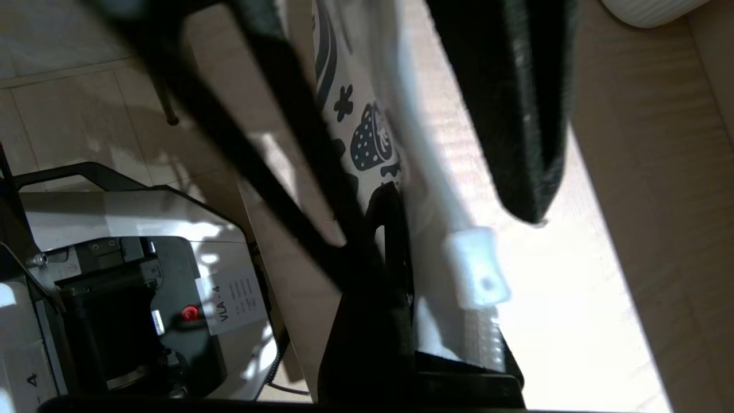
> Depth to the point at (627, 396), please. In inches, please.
9.2 inches or so.
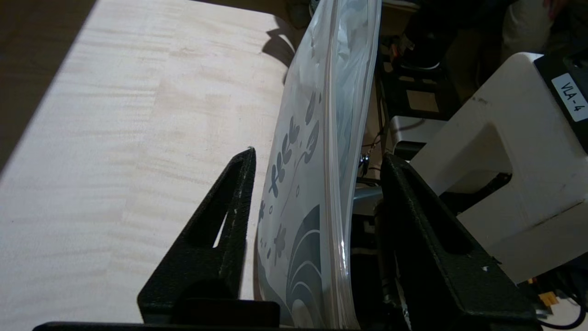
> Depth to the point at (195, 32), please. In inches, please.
11.9 inches or so.
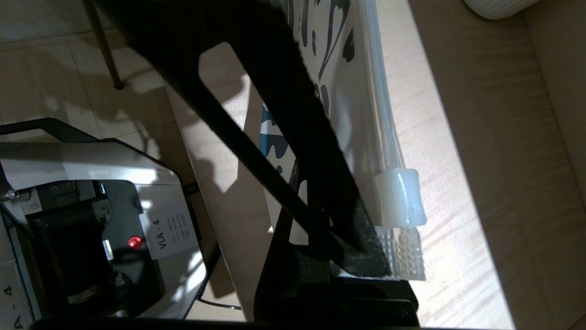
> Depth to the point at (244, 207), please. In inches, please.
7.9 inches or so.
